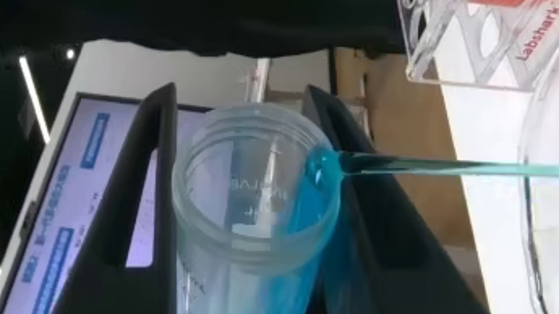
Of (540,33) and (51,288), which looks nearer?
(540,33)

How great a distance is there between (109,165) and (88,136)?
27.0 cm

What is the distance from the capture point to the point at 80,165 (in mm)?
3075

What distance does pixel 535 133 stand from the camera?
31.8 cm

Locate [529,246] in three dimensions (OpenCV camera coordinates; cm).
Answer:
(13.5, 4.9, 31.5)

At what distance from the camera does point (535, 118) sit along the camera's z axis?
317 millimetres

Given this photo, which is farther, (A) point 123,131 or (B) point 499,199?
(A) point 123,131

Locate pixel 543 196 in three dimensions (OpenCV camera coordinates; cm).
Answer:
(13.9, 2.0, 30.6)

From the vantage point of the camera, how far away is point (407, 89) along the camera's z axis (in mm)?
2666

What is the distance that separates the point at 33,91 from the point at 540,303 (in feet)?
19.586

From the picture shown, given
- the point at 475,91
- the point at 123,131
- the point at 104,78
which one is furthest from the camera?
the point at 104,78

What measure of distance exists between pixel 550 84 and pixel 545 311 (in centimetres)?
11.9

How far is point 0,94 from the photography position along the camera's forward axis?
4.841m

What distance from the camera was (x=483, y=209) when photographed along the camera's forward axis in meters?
0.372

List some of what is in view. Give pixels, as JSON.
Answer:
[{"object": "tube", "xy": [245, 243]}, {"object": "thin blue stream", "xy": [530, 173]}]

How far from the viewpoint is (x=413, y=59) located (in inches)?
12.07

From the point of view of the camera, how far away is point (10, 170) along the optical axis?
16.768ft

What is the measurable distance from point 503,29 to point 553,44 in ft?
0.080
